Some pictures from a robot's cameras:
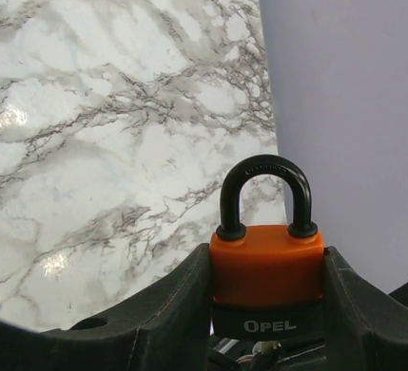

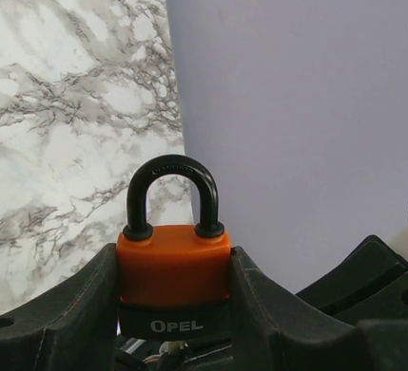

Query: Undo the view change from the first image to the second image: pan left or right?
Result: left
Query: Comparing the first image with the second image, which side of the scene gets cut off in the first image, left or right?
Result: right
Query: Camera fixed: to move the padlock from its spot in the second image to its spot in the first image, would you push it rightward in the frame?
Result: yes
